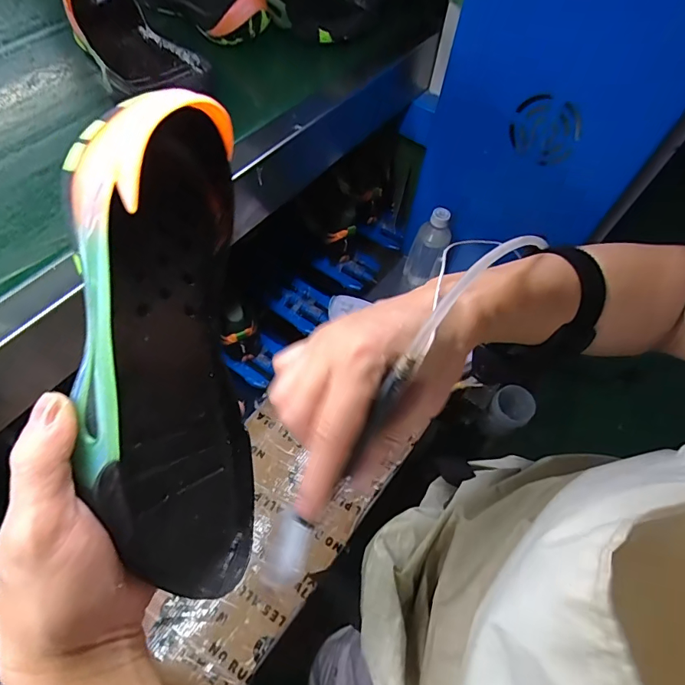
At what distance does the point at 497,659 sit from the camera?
0.662 feet

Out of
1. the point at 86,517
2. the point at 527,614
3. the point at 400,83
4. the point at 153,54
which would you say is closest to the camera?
the point at 527,614

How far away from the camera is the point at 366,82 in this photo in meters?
0.659

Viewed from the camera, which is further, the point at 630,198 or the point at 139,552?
the point at 630,198

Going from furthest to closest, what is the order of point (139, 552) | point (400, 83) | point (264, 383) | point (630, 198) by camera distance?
1. point (264, 383)
2. point (400, 83)
3. point (630, 198)
4. point (139, 552)

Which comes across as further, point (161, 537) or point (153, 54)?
point (153, 54)

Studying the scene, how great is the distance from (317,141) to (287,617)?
764 millimetres

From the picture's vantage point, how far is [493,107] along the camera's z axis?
565 mm

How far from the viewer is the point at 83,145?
0.662 ft

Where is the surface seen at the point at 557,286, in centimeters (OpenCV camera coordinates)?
(13.8, -3.6, 28.0)

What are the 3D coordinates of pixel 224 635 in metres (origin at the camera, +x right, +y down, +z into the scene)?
(-0.154, 0.384, 0.574)

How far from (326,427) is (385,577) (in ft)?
0.585

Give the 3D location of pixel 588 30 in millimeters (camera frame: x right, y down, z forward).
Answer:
(258, -327, 457)

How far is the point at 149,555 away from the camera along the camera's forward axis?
234mm

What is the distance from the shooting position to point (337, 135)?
782 millimetres

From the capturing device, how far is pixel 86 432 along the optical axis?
20.6 centimetres

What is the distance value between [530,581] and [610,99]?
0.705m

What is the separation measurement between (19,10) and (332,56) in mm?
441

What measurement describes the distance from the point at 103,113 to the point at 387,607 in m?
0.567

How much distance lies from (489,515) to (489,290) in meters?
0.177

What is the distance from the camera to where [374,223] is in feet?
3.354

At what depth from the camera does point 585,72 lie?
0.557 metres

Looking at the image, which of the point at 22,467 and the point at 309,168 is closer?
the point at 22,467
